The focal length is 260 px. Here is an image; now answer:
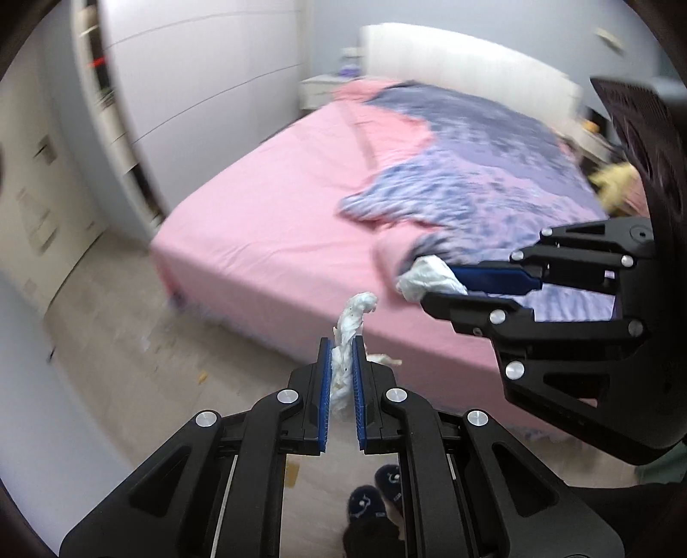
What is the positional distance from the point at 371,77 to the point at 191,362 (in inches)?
90.82

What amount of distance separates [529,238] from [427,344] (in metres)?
0.512

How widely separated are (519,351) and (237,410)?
974 millimetres

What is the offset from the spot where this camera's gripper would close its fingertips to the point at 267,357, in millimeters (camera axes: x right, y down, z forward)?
(-286, 262, 826)

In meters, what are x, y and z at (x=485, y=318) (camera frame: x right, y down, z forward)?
(0.068, 0.018, 0.111)

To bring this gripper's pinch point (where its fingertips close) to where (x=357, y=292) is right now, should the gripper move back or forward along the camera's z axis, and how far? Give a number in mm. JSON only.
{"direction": "forward", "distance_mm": 407}

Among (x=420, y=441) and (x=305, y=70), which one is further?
(x=305, y=70)

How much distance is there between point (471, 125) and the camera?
1283mm

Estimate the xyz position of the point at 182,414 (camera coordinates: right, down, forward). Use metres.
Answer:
(-0.619, 0.522, 0.792)

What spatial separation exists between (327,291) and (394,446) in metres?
0.487

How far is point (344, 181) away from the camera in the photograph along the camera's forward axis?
83.3cm

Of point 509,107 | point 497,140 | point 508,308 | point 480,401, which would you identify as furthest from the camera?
point 509,107

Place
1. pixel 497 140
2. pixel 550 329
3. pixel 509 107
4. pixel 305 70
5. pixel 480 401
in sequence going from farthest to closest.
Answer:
pixel 305 70
pixel 509 107
pixel 497 140
pixel 480 401
pixel 550 329

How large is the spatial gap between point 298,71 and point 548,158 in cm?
210.7

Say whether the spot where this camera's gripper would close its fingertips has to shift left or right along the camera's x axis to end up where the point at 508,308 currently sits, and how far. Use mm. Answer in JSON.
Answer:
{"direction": "right", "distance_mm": 77}

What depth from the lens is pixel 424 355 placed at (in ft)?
1.682

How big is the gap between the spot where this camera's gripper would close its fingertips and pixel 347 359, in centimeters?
1.4

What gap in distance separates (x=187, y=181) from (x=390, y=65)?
5.795 feet

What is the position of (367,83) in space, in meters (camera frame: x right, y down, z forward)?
(0.179, -1.386, 1.485)

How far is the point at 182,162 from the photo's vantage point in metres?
1.210

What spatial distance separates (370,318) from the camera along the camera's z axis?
52.2 centimetres

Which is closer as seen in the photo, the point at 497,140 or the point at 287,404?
the point at 287,404

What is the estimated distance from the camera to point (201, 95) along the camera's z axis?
3.597ft

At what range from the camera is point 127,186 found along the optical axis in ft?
3.071

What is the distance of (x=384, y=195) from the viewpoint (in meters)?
0.681

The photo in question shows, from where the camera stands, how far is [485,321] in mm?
110

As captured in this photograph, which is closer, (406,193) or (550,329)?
(550,329)
